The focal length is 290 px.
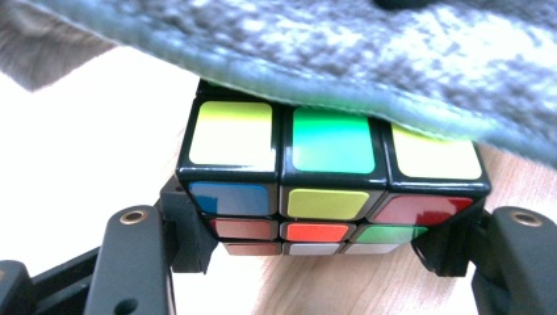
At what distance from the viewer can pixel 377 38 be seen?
6.7 cm

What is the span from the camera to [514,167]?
0.441 ft

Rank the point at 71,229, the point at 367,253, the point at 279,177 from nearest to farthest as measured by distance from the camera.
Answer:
the point at 279,177, the point at 367,253, the point at 71,229

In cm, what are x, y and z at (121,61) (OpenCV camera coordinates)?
(-10.7, -6.6, 19.4)

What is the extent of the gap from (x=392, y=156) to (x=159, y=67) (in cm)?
17.3

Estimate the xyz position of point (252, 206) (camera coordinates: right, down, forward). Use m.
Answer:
(-0.006, 0.012, 0.068)

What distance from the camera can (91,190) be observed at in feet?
0.492

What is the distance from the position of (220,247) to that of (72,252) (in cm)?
7.2

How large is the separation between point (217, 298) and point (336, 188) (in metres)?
0.091

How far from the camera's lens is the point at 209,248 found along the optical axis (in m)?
0.086

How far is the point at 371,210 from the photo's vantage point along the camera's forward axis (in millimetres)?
67

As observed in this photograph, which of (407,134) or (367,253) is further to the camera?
(367,253)

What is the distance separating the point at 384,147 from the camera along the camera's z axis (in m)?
0.061

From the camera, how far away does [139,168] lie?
15.3cm

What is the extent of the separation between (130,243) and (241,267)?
0.241ft

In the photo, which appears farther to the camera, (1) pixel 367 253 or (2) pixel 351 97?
(1) pixel 367 253

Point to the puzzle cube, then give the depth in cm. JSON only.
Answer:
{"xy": [329, 190], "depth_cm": 5.9}

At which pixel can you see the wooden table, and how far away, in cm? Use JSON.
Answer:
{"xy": [84, 151], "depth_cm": 16.2}

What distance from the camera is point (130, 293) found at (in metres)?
0.049
